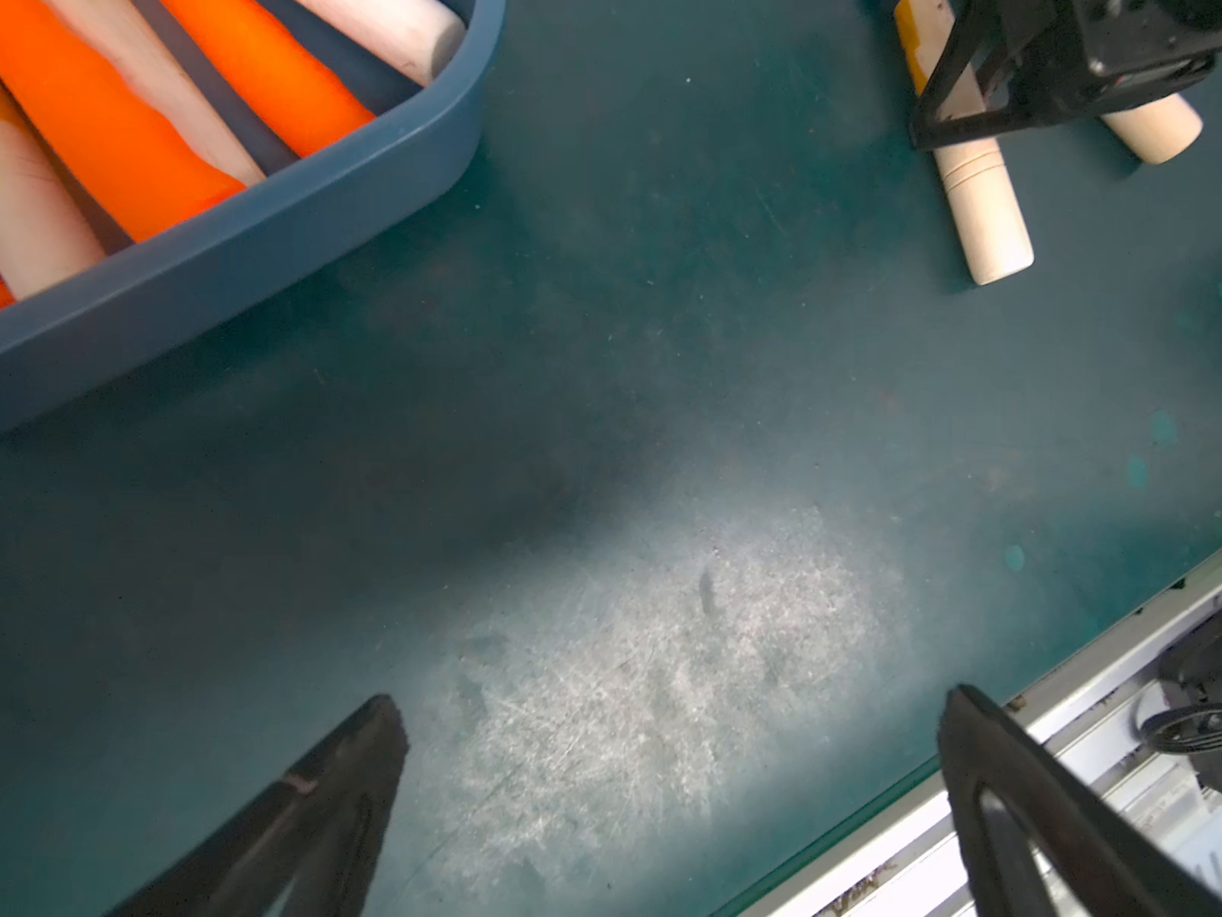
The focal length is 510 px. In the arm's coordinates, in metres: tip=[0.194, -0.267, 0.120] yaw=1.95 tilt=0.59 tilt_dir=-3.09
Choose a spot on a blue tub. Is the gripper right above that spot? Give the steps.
Blue tub: pixel (60, 341)
Where the gripper would land: (595, 609)
Offset right in the image ≈ -0.137 m
Offset up in the image ≈ 0.077 m
Image right, in the arm's axes = (cos(yaw), sin(yaw)) = (cos(1.95), sin(1.95)) = (-0.370, 0.929)
Image up, in the arm's axes = (-sin(yaw), cos(yaw)) = (-0.929, -0.370)
Move = offset right × image right + offset up × image up = -0.137 × (-0.370, 0.929) + 0.077 × (-0.929, -0.370) = (-0.021, -0.156) m
Goal = tip + move = (0.194, -0.267) + (-0.021, -0.156) = (0.173, -0.423) m
Length of the move = √((-0.021)² + (-0.156)²) = 0.157 m
Lined up (within 0.02 m)? 0.157 ≥ 0.02, so no
